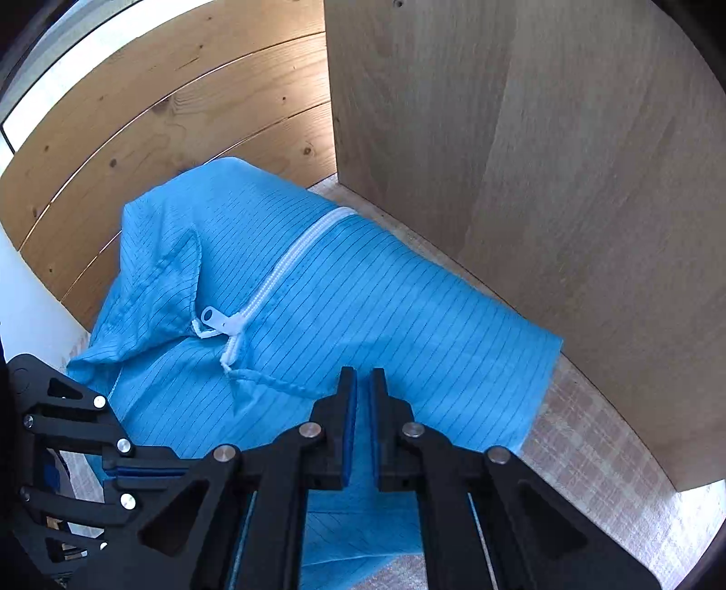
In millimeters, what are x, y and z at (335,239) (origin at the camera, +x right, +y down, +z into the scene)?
(-14, -31, 136)

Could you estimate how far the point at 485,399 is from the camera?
0.10 meters

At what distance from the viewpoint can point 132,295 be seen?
12.9 centimetres

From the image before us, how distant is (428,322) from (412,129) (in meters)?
0.12

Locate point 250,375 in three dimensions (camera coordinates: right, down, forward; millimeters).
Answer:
(-51, 33, 116)

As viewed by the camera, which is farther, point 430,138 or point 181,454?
point 430,138

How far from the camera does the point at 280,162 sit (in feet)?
1.00

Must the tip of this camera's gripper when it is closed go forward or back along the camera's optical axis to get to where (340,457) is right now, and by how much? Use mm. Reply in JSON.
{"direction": "back", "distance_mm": 60}

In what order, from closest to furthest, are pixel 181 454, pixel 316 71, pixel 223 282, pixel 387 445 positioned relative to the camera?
pixel 387 445, pixel 181 454, pixel 223 282, pixel 316 71

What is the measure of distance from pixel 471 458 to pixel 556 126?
0.14m

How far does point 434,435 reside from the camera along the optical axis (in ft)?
0.25

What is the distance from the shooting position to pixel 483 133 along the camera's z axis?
12.0cm

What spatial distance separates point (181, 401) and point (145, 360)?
4.3 centimetres

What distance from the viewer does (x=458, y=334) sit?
0.379 feet

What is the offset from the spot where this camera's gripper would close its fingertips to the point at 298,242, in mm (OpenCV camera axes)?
(-34, -66, 6)

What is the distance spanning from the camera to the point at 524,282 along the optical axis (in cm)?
16.6

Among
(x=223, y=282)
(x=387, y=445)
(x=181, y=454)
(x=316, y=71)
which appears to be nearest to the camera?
(x=387, y=445)

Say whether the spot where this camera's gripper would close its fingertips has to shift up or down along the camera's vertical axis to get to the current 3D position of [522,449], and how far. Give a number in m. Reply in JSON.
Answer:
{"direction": "down", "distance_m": 0.067}

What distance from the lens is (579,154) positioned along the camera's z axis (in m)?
0.09

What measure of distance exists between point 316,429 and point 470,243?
161 millimetres

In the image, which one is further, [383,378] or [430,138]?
[430,138]

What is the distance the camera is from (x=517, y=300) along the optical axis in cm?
18.1

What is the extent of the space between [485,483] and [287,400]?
0.277ft

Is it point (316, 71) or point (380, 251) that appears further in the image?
point (316, 71)

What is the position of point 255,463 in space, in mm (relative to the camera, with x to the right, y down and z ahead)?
(-30, 45, 64)

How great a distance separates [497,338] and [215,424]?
0.14 meters

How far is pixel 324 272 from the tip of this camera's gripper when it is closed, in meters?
0.05
